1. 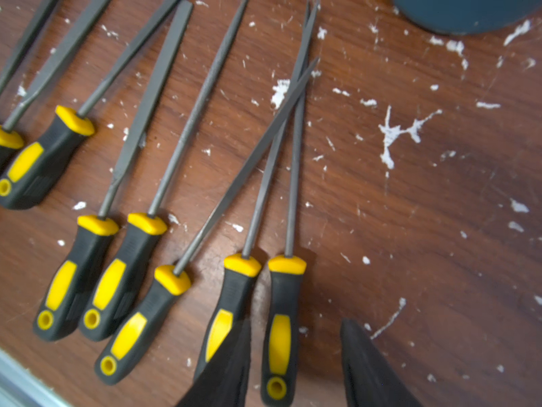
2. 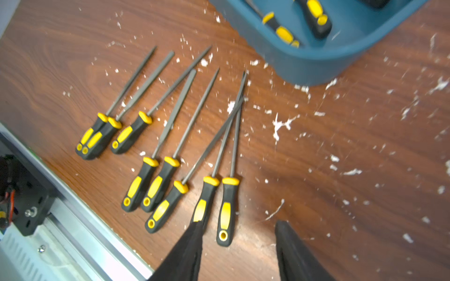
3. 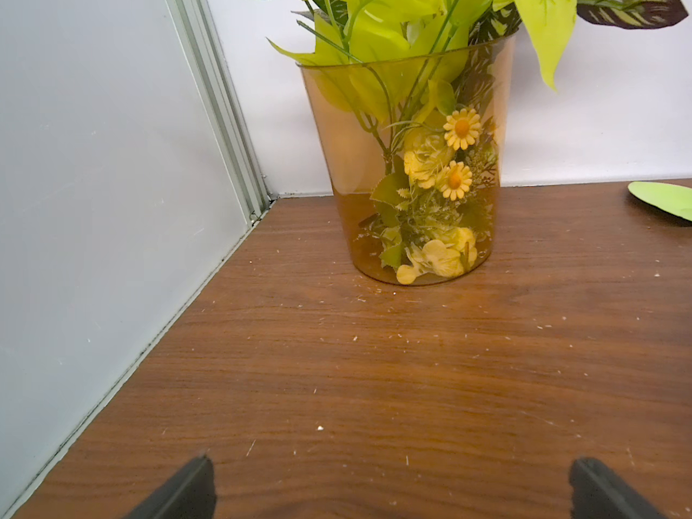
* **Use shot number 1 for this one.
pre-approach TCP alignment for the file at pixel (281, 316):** 5 mm left, 1 mm up
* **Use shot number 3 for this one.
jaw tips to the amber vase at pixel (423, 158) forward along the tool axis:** 203 mm
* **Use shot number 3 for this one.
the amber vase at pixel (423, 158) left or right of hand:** right
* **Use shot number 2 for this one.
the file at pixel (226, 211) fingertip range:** 65 mm
